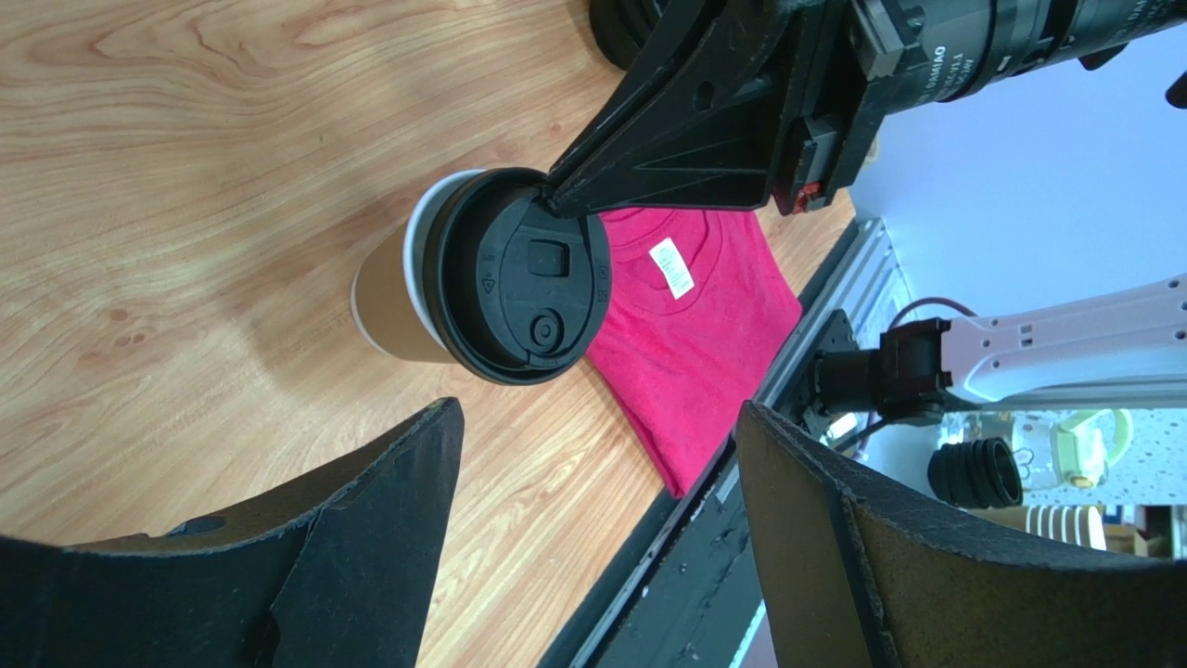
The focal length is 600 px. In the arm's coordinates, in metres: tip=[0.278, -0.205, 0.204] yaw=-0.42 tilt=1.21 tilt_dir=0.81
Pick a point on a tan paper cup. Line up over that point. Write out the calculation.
Tan paper cup: pixel (388, 300)
Where the gripper would land: (331, 437)
Gap right in the picture: about -0.003 m
Gap up in the picture: about 0.056 m
Picture right, in the arm's axes = (cos(yaw), sin(yaw)) = (cos(-0.42), sin(-0.42)) = (0.913, -0.408)
Picture up, in the arm's axes = (-sin(yaw), cos(yaw)) = (0.408, 0.913)
Move = gap right * picture right + gap up * picture up = -0.003 * (0.913, -0.408) + 0.056 * (0.408, 0.913) = (0.020, 0.052) m
New position = tip + move = (0.278, -0.205) + (0.020, 0.052) = (0.298, -0.153) m
Length of the move = sqrt(0.020^2 + 0.052^2) = 0.056 m
Lined up before moving (within 0.02 m)? 0.056 >= 0.02, so no
